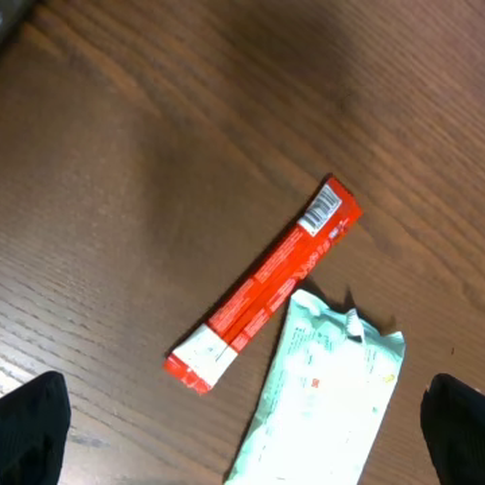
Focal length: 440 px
distance left right from fingers to the wipes pack? [mm]

56 to the right

From where this photo was taken, how far away is the wipes pack? [mm] Leave out the unit.

256

